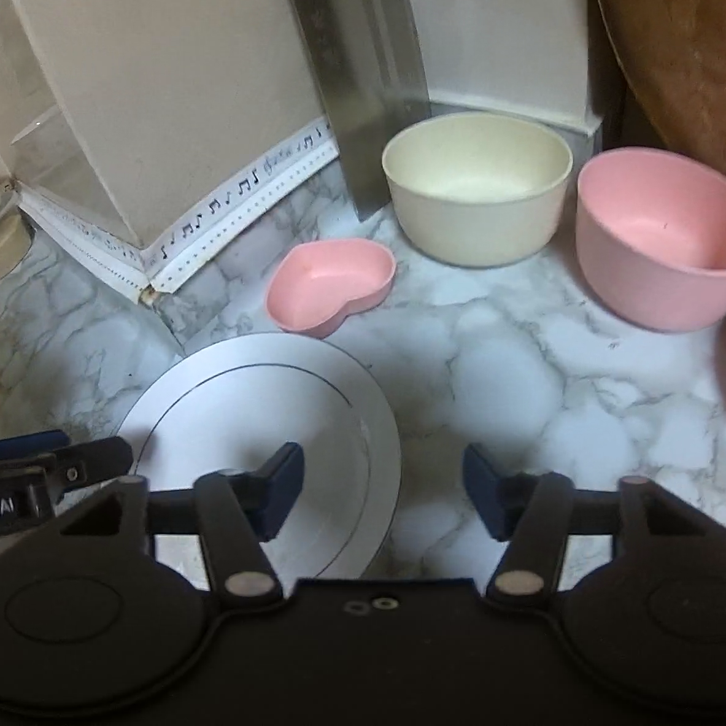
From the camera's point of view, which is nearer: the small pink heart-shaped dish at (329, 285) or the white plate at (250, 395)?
The closer one is the white plate.

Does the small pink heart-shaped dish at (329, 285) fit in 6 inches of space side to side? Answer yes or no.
Yes

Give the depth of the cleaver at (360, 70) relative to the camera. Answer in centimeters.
That's 25.6 centimeters.

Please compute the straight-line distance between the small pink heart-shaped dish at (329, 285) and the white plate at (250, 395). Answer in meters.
Looks like 0.083 meters.

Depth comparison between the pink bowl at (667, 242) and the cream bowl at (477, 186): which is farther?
It would be the cream bowl.

